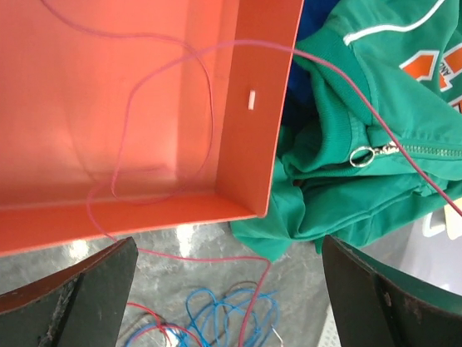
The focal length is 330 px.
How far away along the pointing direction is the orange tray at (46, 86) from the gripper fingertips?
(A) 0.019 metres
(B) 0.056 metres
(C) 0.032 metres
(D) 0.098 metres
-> (D) 0.098 metres
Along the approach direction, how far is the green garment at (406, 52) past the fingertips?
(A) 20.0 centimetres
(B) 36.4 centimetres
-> (A) 20.0 centimetres
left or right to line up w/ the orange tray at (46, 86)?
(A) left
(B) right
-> (A) left
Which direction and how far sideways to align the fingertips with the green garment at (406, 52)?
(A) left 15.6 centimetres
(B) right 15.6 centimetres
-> (B) right 15.6 centimetres
